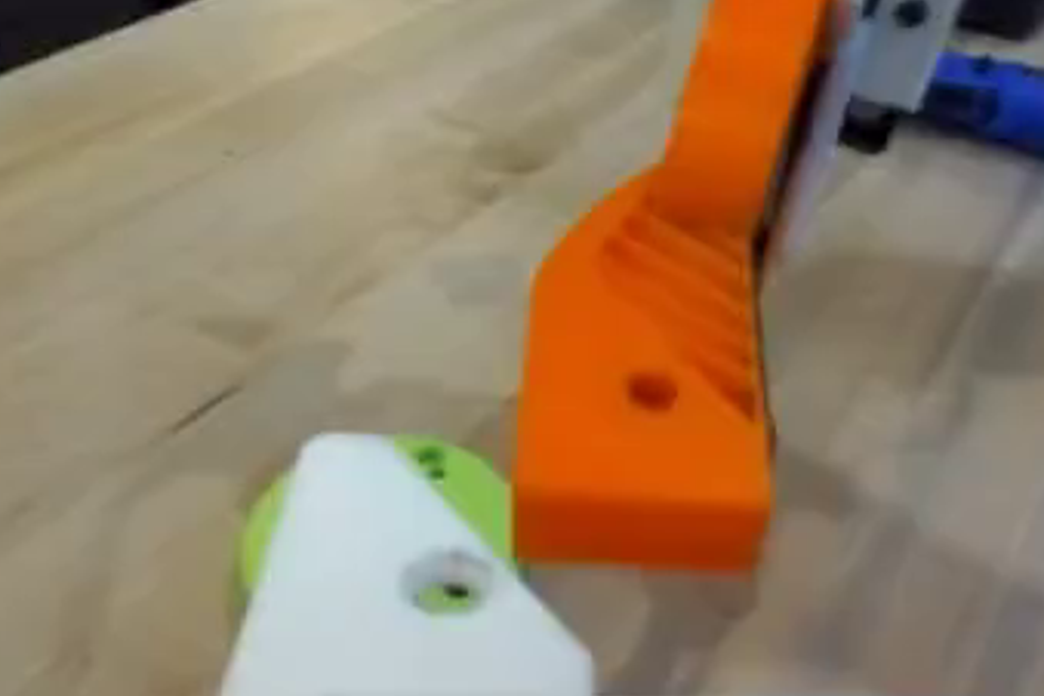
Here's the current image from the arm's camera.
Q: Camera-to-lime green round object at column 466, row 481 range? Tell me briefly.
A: Depth: 374 mm.
